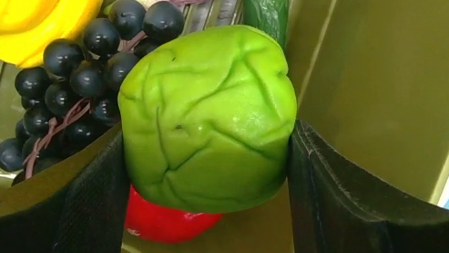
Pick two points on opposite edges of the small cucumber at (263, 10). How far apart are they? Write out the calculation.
Real size ≈ 2.8 cm
Edges: (243, 9), (288, 13)
Apparent size = √((288 − 243)² + (13 − 9)²) = 45 px
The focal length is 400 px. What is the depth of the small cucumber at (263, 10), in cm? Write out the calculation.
Depth = focal length × real size ÷ apparent size = 400 × 2.8 ÷ 45 = 24.9 cm
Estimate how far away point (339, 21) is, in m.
0.221
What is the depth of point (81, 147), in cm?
19.7
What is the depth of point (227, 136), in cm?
11.7
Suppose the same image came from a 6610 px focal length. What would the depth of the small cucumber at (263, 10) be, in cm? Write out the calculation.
Depth = focal length × real size ÷ apparent size = 6610 × 2.8 ÷ 45 = 411.3 cm
